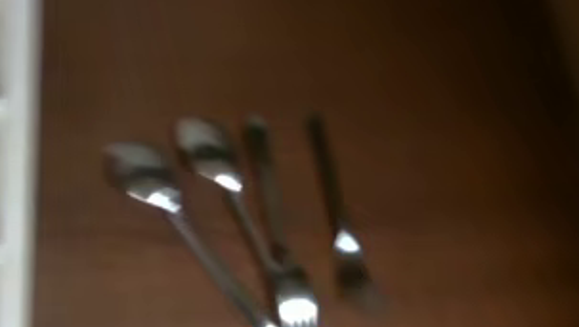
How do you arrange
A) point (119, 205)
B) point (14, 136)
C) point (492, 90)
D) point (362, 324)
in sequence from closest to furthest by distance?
point (14, 136), point (119, 205), point (362, 324), point (492, 90)

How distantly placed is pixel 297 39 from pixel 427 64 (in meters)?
0.13

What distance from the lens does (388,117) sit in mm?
568

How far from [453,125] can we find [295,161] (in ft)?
0.54

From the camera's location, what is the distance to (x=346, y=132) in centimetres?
54.6

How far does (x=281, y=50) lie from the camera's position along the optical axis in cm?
55.1

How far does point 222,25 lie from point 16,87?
0.647ft

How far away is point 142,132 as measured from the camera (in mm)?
477

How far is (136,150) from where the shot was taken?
469 mm

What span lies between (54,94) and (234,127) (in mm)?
144

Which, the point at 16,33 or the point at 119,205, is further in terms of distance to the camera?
the point at 119,205

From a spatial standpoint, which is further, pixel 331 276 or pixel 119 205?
pixel 331 276

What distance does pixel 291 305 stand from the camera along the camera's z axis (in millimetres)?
470

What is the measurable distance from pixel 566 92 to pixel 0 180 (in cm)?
54.2

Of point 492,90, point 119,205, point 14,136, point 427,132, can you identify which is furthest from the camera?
point 492,90

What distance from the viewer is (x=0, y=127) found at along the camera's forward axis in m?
0.40

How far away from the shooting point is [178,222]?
461 millimetres

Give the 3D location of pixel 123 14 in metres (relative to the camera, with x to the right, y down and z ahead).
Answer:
(-0.138, -0.123, 0.508)

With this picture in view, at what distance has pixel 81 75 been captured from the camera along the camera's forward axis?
0.47 metres

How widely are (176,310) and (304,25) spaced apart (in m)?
0.28

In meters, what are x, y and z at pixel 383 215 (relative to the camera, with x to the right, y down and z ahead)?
(0.076, 0.044, 0.530)

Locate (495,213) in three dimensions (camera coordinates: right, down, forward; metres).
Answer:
(0.181, 0.045, 0.574)
